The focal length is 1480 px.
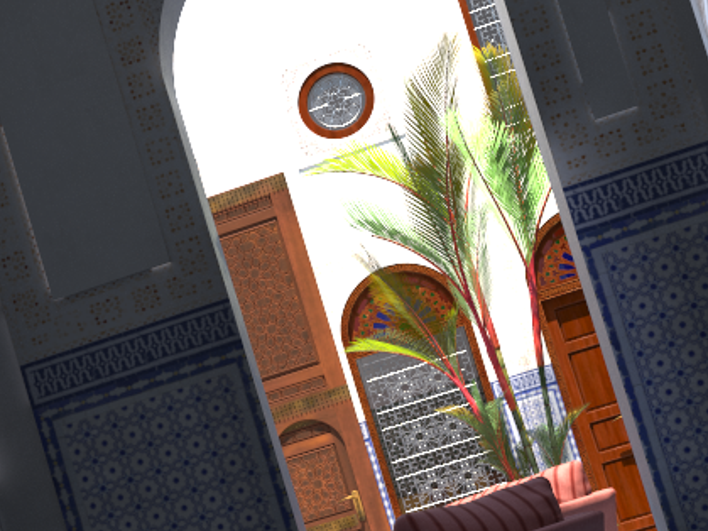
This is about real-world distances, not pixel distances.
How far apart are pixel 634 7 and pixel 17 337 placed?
1.37 metres

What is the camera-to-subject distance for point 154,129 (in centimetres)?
307

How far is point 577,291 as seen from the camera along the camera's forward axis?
300 inches

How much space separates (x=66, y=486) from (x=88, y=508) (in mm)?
65

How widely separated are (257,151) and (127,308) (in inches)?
191

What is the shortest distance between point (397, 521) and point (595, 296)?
0.99 meters

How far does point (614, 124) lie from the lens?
119 inches

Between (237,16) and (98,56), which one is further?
(237,16)

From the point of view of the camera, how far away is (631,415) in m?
2.79

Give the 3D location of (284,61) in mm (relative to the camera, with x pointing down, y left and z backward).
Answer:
(-1028, 368, -7886)

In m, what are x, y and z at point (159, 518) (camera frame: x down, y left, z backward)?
(0.51, 0.39, -2.95)

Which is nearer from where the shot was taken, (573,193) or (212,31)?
(573,193)

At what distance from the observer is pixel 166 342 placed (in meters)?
3.00

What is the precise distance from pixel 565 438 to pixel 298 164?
6.64 feet

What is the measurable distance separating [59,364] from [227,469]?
0.41 meters

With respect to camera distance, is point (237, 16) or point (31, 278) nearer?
point (31, 278)

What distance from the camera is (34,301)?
119 inches

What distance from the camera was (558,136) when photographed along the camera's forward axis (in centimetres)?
302

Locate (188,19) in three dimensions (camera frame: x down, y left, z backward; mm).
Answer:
(-1261, 872, -7956)

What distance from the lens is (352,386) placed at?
24.9 feet

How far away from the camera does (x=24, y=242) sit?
3056mm
